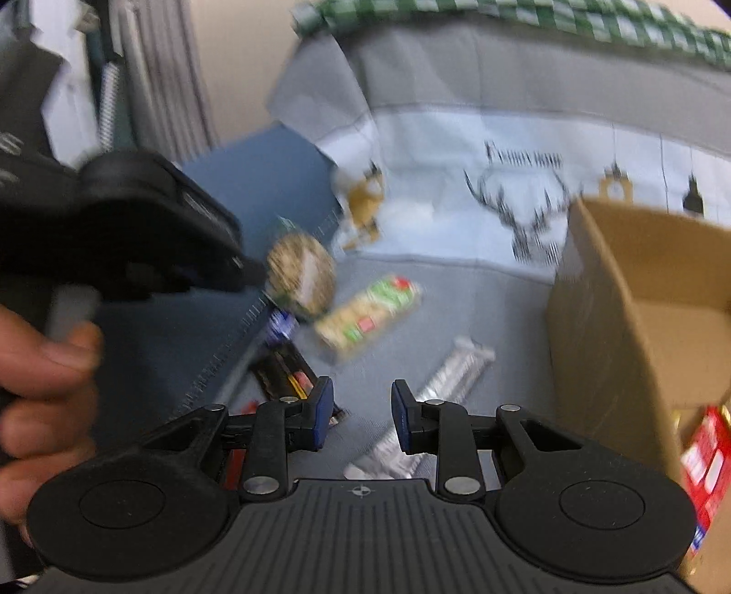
### between the surface at (171, 51) and the surface at (526, 67) which is further from camera
The surface at (171, 51)

### Does the surface at (338, 281) sit beyond the 30 inches mark from the camera? Answer yes or no.
No

### Tell me the distance from the camera to the surface at (591, 290). Report lengths in inches. Round it.
7 inches

### Need depth of the surface at (515, 30) from the camera. Report lengths in inches. Round it.
14 inches

### the surface at (170, 135) further than 60 inches from cam
Answer yes or no.
No

### how about the surface at (158, 338), is it farther than 5.8 inches from the camera
Answer yes or no.
Yes

